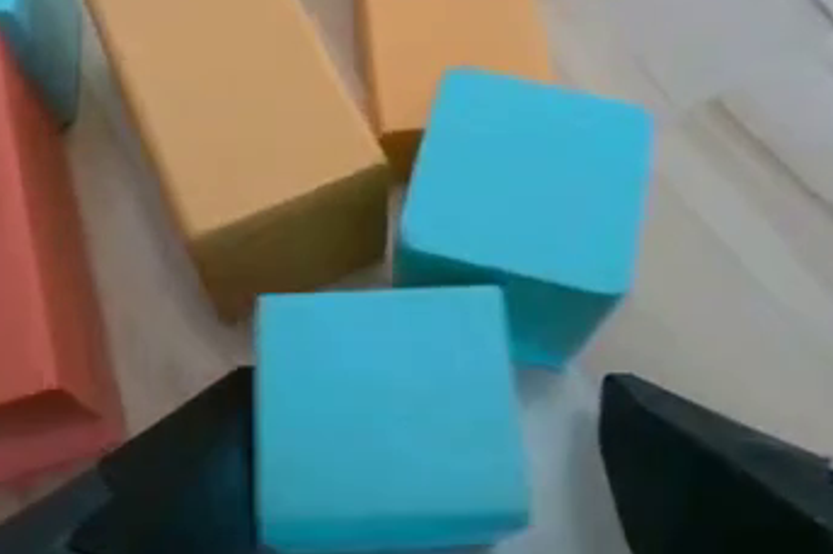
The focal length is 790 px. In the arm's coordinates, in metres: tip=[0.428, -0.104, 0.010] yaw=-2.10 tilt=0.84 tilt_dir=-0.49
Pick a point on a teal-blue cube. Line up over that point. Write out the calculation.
Teal-blue cube: at (386, 417)
Going straight down, the gripper lands at: (442, 402)
Gap right in the image ≈ -0.007 m
Gap up in the image ≈ -0.009 m
Image right, in the arm's axes = (cos(yaw), sin(yaw)) = (cos(-2.10), sin(-2.10)) = (-0.505, -0.863)
Image up, in the arm's axes = (-sin(yaw), cos(yaw)) = (0.863, -0.505)
Move = gap right × image right + gap up × image up = -0.007 × (-0.505, -0.863) + (-0.009) × (0.863, -0.505) = (-0.004, 0.011) m
Goal = tip + move = (0.428, -0.104) + (-0.004, 0.011) = (0.424, -0.093) m
Distance to move = √((-0.004)² + 0.011²) = 0.012 m
Lined up before moving (within 0.02 m)? 0.012 < 0.02, so yes
